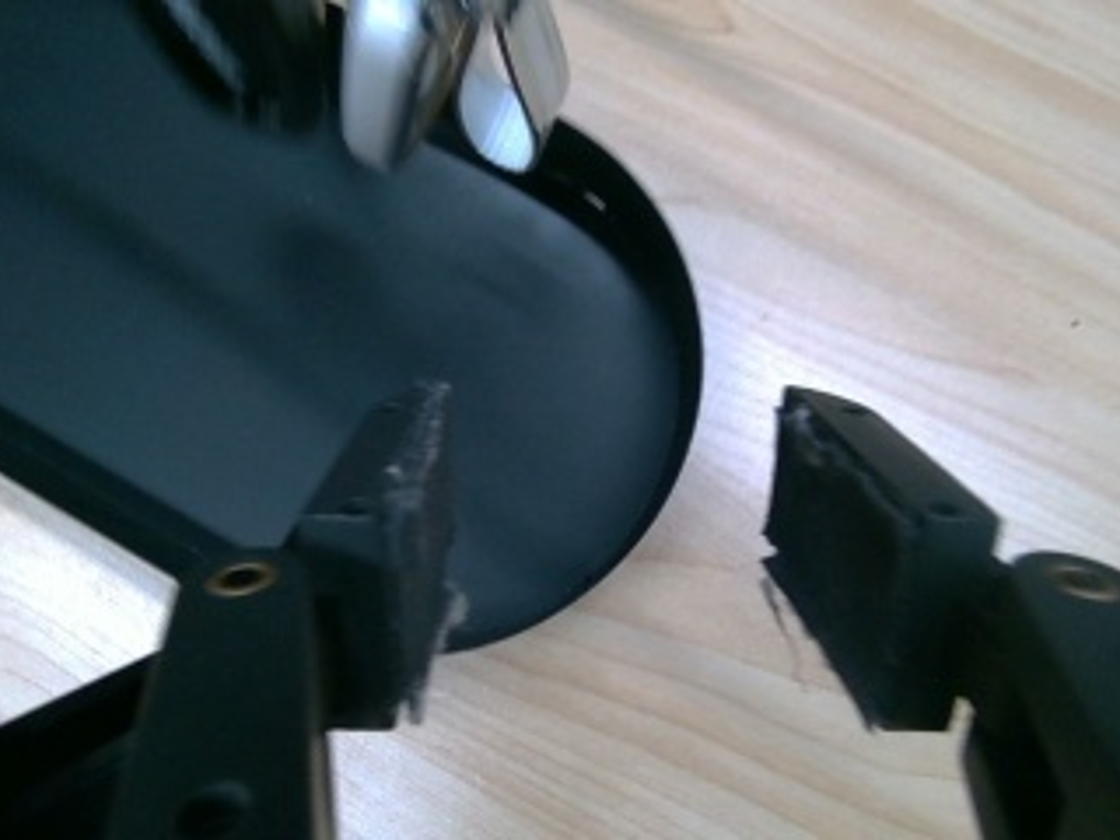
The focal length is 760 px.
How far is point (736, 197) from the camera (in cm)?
23.9
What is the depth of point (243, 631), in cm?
6.2
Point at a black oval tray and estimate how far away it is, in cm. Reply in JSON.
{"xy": [134, 288], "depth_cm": 22.7}
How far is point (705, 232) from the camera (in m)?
0.236
